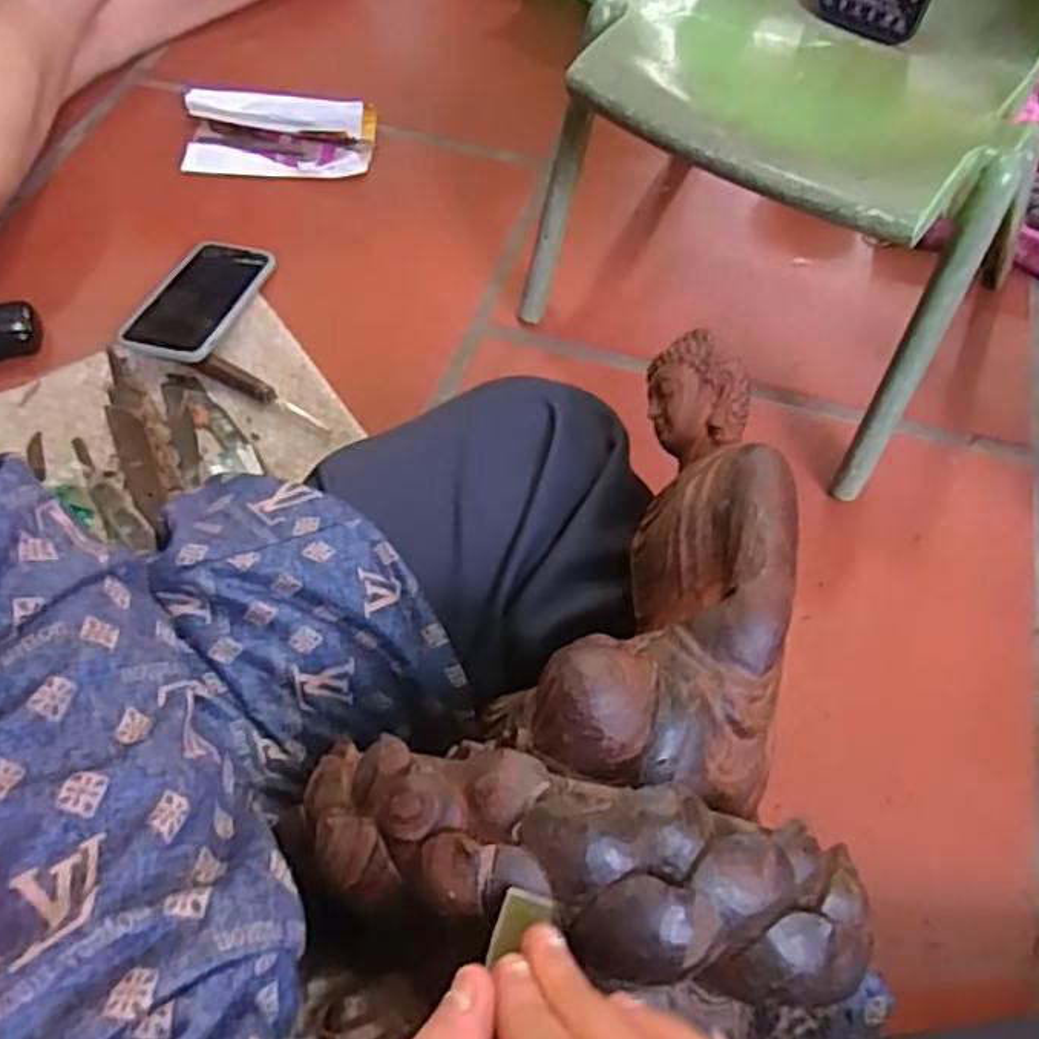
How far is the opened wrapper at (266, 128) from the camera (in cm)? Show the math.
Edge pixels: (187, 115), (376, 122)
Physical size ≈ 20.6 cm
Size in the image = √((376 − 187)² + (122 − 115)²) = 189 px
Focal length ≈ 860 px
Distance from the camera = focal length × physical size / size in the image = 860 × 20.6 / 189 = 93.7 cm
